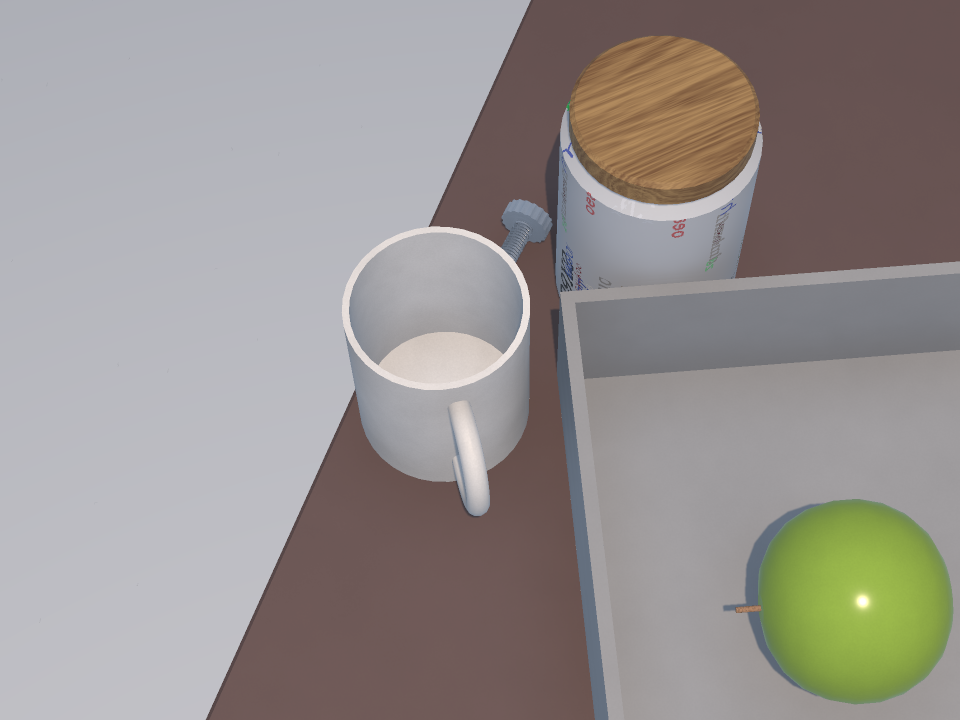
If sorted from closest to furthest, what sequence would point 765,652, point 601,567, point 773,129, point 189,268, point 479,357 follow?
point 601,567 → point 765,652 → point 479,357 → point 773,129 → point 189,268

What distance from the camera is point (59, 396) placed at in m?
1.51

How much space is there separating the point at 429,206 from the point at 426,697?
0.91 meters

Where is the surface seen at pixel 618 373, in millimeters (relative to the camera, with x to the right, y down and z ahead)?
(65, 6, 795)

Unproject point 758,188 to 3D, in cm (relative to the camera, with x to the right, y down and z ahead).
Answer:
(13.9, -8.5, 84.9)

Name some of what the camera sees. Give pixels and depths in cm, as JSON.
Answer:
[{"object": "jar", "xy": [656, 166], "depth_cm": 68.9}]

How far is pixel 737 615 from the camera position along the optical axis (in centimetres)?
74.1

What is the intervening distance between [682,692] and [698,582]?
0.05 m

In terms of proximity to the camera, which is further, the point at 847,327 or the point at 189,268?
the point at 189,268

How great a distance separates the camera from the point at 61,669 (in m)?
1.39

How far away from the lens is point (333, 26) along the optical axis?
5.563 ft

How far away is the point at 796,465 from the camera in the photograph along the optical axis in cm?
77.4

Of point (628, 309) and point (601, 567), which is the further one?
point (628, 309)

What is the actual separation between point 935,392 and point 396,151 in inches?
35.71

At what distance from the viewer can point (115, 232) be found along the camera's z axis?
1.59 m

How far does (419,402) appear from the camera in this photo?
70.8cm

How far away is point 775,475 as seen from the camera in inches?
30.41

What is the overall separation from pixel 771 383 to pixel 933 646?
166 mm
